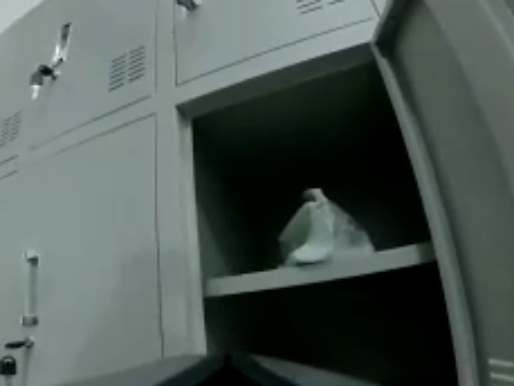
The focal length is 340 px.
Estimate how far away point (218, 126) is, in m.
0.438
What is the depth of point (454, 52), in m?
0.203
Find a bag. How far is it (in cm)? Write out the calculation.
Position in the image: (322, 225)
Edges: (314, 190), (328, 261)
Span in pixels = √((328 − 314)² + (261 − 190)²) = 72 px
True span ≈ 7.8 cm
Distance = focal length × true span ÷ span in pixels = 340 × 7.8 ÷ 72 = 36.8 cm
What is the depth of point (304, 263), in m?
0.342
